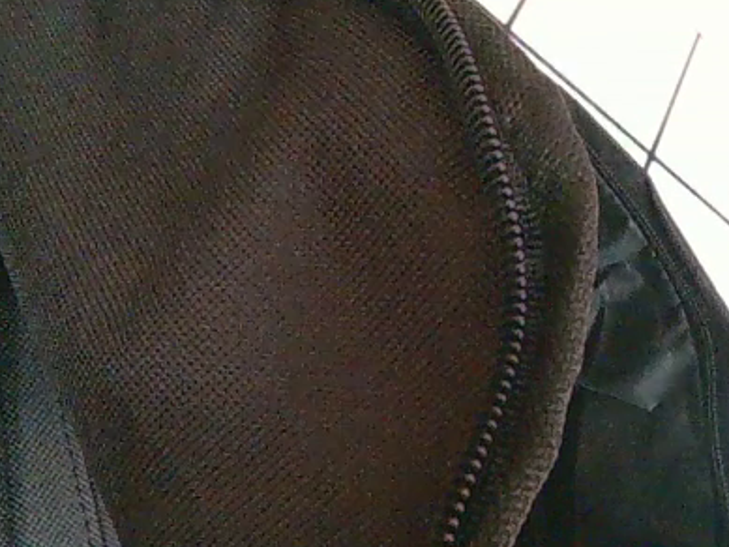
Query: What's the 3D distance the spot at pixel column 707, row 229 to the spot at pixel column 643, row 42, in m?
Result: 0.109 m
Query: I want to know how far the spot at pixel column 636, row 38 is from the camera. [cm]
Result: 40.3 cm
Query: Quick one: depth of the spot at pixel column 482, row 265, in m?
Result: 0.095 m
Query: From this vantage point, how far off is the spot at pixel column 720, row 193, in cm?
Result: 39.7 cm
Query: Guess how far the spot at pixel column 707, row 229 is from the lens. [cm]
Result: 38.5 cm
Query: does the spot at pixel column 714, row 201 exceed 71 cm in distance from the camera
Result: no
